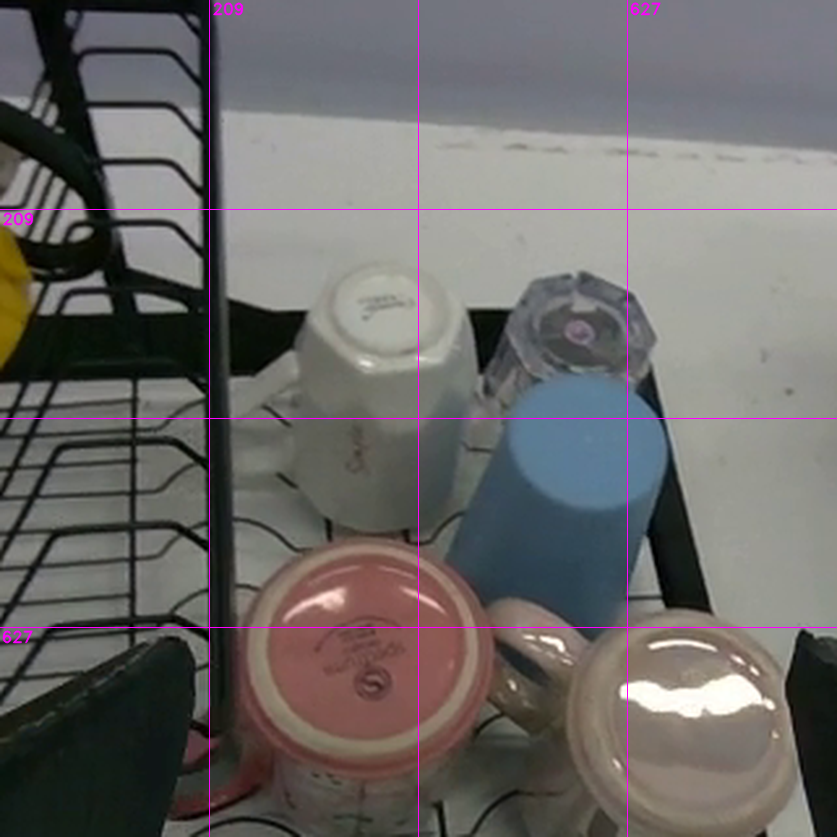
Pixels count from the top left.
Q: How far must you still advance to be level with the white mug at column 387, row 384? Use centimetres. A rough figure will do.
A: About 23 centimetres.
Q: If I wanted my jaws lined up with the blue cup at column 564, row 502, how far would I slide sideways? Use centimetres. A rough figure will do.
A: Right 2 centimetres.
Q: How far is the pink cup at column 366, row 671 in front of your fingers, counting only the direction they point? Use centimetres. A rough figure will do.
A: About 11 centimetres.
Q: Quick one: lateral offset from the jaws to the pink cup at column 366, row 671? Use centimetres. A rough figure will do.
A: Left 5 centimetres.
